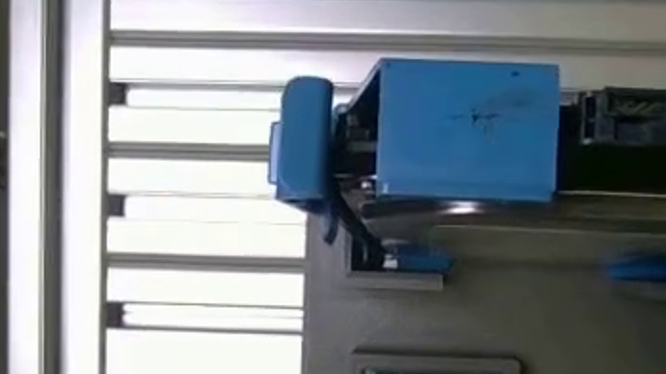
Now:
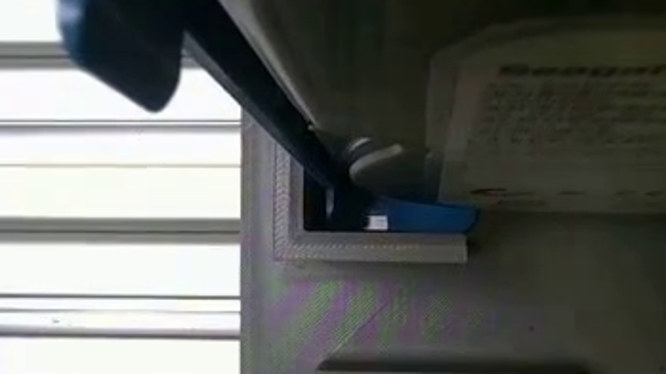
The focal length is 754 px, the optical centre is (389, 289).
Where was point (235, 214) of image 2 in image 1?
[301, 255]
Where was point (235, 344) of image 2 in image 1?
[299, 337]
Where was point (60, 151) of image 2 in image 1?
[189, 212]
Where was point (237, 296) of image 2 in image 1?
[301, 307]
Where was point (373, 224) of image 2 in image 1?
[387, 263]
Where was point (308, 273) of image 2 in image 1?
[346, 294]
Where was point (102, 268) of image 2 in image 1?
[213, 287]
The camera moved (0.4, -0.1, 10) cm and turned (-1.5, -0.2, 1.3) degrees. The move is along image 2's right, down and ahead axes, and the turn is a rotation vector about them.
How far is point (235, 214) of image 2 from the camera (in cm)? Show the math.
Match in image 1: (301, 255)
Lens distortion: small
Corrected for the turn = (301, 255) rotated by (1.5, 0.2, -1.3) degrees = (303, 237)
Parallax in x = 303 - 235 = 68 px
Pixels from centre = 303 - 389 = -86 px
Depth = (focal length × move right - pixels from centre × move ahead) / parallax = (754 × 0.4 - (-86) × 10) / 68 = (301.6 - (-860)) / 68 = 1161.6 / 68 = 17.1 cm
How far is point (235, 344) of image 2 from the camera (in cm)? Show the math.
Match in image 1: (299, 337)
Lens distortion: small
Corrected for the turn = (299, 337) rotated by (1.5, 0.2, -1.3) degrees = (303, 319)
Parallax in x = 303 - 235 = 68 px
Pixels from centre = 303 - 389 = -86 px
Depth = (focal length × move right - pixels from centre × move ahead) / parallax = (754 × 0.4 - (-86) × 10) / 68 = (301.6 - (-860)) / 68 = 1161.6 / 68 = 17.1 cm
